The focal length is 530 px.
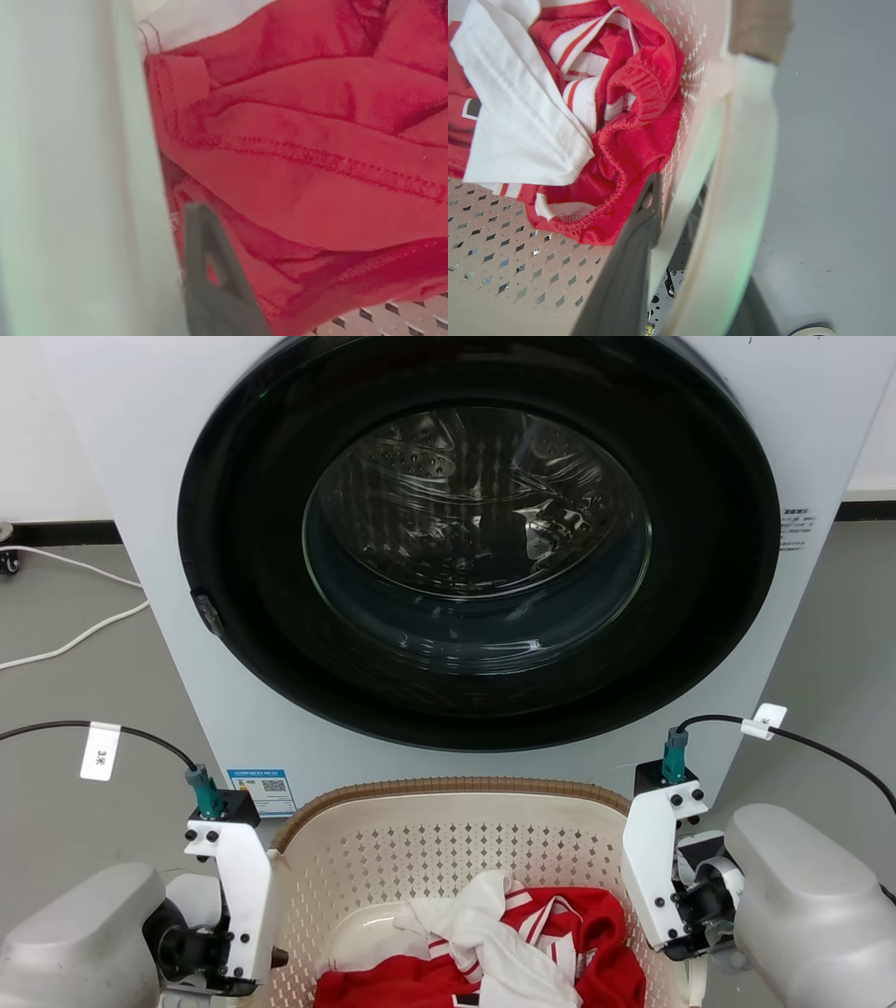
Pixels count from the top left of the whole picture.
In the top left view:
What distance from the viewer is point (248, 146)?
0.214 m

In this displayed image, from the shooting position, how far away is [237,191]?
212mm

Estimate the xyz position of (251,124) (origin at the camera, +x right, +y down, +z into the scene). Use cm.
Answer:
(1.1, -1.7, 21.4)

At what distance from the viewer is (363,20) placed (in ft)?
0.814

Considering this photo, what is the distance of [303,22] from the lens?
0.799 feet

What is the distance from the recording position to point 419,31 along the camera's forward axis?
0.232 metres

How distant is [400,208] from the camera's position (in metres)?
0.209

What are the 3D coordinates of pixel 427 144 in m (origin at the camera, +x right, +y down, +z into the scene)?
(0.079, -0.009, 0.214)

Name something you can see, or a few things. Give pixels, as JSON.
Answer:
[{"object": "white side handle", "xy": [63, 139]}]

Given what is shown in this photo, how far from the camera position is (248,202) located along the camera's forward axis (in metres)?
0.210

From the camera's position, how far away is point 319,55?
0.240m
